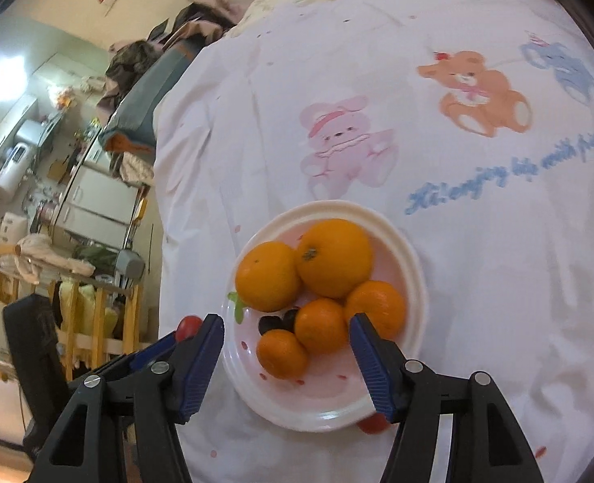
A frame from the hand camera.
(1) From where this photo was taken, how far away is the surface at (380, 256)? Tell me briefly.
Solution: The depth is 7.4 inches.
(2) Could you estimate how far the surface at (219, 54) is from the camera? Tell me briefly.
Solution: Around 19.5 inches.
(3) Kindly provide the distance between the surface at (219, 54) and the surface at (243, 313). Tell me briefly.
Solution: That's roughly 24.9 inches.
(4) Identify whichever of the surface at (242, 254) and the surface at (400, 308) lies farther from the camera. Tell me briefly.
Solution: The surface at (242, 254) sits farther back.
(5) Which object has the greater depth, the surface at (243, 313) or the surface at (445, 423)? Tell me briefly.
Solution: The surface at (243, 313) is the farther one.
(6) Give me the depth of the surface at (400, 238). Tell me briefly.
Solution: Roughly 6.8 inches from the viewpoint.
